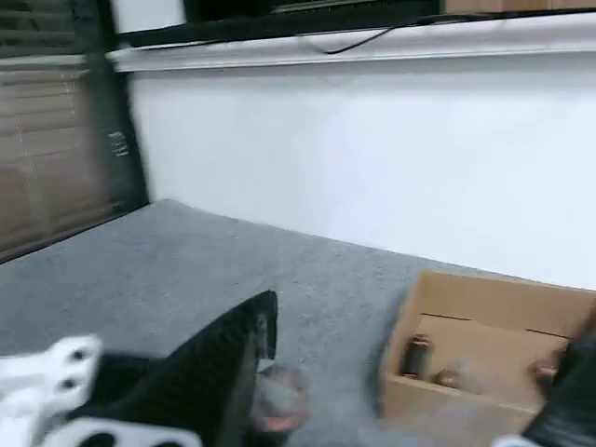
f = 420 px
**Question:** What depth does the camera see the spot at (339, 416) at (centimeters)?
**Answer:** 32.0 centimeters

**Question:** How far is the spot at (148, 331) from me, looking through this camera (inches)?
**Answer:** 17.1 inches

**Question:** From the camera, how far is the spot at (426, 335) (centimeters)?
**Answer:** 39.7 centimeters

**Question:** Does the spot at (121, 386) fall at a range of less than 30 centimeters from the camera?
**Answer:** Yes

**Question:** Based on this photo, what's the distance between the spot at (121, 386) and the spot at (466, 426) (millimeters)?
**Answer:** 236 millimeters

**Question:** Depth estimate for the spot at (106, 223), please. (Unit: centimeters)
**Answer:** 72.6 centimeters

